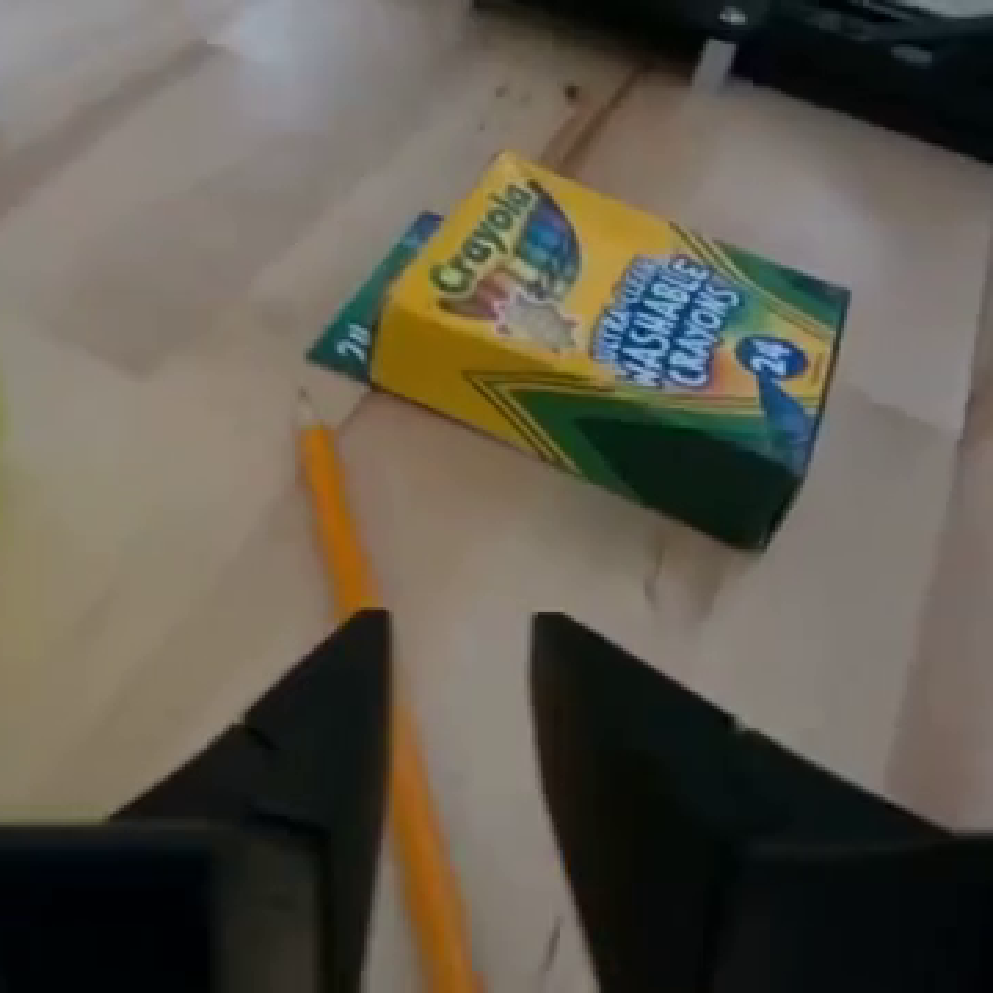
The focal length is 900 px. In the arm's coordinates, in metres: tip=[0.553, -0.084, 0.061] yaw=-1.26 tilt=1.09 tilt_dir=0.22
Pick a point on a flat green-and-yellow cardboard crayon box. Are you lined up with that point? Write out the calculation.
Flat green-and-yellow cardboard crayon box: at (597, 337)
Going straight down, the gripper lands at: (395, 842)
Offset right in the picture ≈ 0.042 m
Offset up in the picture ≈ 0.104 m
Picture right, in the arm's axes = (cos(yaw), sin(yaw)) = (cos(-1.26), sin(-1.26)) = (0.306, -0.952)
Picture up, in the arm's axes = (-sin(yaw), cos(yaw)) = (0.952, 0.306)
Move = offset right * picture right + offset up * picture up = 0.042 * (0.306, -0.952) + 0.104 * (0.952, 0.306) = (0.112, -0.008) m
Target = tip + move = (0.553, -0.084) + (0.112, -0.008) = (0.665, -0.092) m
Length of the move = sqrt(0.112^2 + (-0.008)^2) = 0.112 m
Lined up (within 0.02 m)? 0.112 >= 0.02, so no
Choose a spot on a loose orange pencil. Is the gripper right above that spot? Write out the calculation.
Loose orange pencil: at (343, 550)
Going straight down, the gripper lands at: (395, 842)
Offset right in the picture ≈ -0.011 m
Offset up in the picture ≈ 0.059 m
Picture right, in the arm's axes = (cos(yaw), sin(yaw)) = (cos(-1.26), sin(-1.26)) = (0.306, -0.952)
Picture up, in the arm's axes = (-sin(yaw), cos(yaw)) = (0.952, 0.306)
Move = offset right * picture right + offset up * picture up = -0.011 * (0.306, -0.952) + 0.059 * (0.952, 0.306) = (0.053, 0.029) m
Target = tip + move = (0.553, -0.084) + (0.053, 0.029) = (0.606, -0.055) m
Length of the move = sqrt(0.053^2 + 0.029^2) = 0.060 m
Lined up (within 0.02 m)? 0.060 >= 0.02, so no
